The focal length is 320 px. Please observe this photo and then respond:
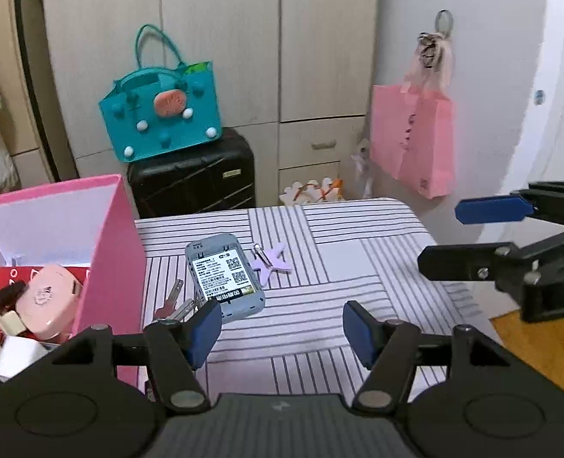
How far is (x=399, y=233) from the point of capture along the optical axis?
0.391m

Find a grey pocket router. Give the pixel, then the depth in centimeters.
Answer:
(225, 279), 30.7 centimeters

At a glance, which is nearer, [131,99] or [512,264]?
[512,264]

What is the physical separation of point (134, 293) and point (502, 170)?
72.9 cm

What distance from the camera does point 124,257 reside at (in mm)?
259

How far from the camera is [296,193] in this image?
1232 millimetres

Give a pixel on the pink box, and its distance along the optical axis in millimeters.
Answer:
(116, 242), 239 millimeters

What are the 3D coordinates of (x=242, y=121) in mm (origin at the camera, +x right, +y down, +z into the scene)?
(-128, -354, 1006)

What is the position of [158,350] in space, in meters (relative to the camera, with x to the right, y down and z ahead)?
(-0.035, 0.034, 0.081)

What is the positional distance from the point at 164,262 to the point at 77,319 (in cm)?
18.8

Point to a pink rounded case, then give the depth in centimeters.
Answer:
(48, 302), 23.1 centimeters

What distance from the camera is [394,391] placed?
0.200ft

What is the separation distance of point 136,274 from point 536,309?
12.19 inches

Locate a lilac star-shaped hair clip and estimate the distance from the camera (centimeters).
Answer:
(272, 259), 33.5 centimeters

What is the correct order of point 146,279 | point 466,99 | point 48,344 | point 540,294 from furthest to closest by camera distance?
1. point 466,99
2. point 146,279
3. point 48,344
4. point 540,294

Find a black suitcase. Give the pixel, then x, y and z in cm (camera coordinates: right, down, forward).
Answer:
(193,174), at (-23.2, -14.4, 81.1)

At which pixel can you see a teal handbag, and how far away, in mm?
(161, 112), 700 mm

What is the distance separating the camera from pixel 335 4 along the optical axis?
0.832 m

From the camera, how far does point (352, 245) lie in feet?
1.216

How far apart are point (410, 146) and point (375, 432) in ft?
2.859

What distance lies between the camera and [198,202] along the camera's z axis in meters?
0.864

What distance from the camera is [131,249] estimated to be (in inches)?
11.10

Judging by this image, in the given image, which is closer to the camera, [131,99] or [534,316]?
[534,316]
